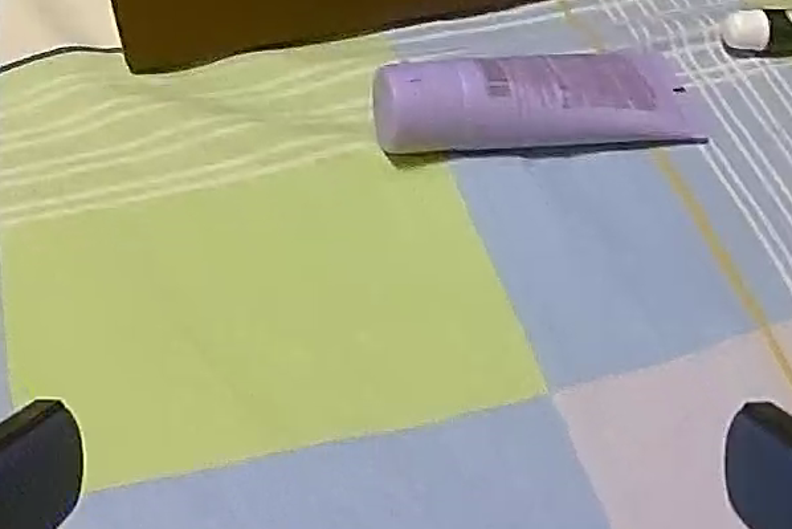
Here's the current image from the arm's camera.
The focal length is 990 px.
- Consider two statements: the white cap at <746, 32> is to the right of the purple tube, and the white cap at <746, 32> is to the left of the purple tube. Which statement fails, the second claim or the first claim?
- The second claim.
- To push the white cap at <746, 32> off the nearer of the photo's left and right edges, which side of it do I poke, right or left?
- Left.
